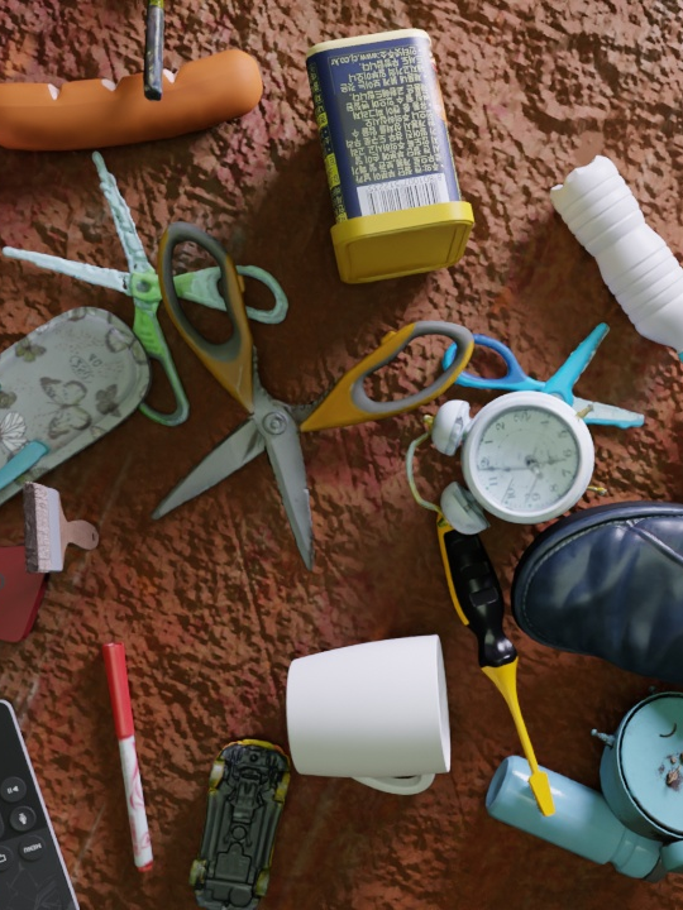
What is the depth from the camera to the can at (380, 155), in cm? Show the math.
Edge pixels: (364, 35), (408, 276)
Actual span parallel to the image plane ≈ 13.9 cm
Span in the image = sqrt((408 - 364)^2 + (276 - 35)^2) = 245 px
Focal length ≈ 1160 px
Distance from the camera = focal length * actual span / span in the image = 1160 * 13.9 / 245 = 65.8 cm
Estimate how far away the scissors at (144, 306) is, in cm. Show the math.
Edge pixels: (2, 248), (184, 422)
Actual span parallel to the image plane ≈ 15.4 cm
Span in the image = sqrt((184 - 2)^2 + (422 - 248)^2) = 252 px
Distance from the camera = focal length * actual span / span in the image = 1160 * 15.4 / 252 = 70.9 cm
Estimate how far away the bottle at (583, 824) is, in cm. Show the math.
Edge pixels: (491, 781), (659, 854)
Actual span parallel to the image plane ≈ 11.5 cm
Span in the image = sqrt((659 - 491)^2 + (854 - 781)^2) = 183 px
Distance from the camera = focal length * actual span / span in the image = 1160 * 11.5 / 183 = 72.9 cm
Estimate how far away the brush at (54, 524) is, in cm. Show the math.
Edge pixels: (43, 484), (43, 573)
Actual span parallel to the image plane ≈ 4.9 cm
Span in the image = 573 - 484 = 89 px
Distance from the camera = focal length * actual span / span in the image = 1160 * 4.9 / 89 = 63.9 cm
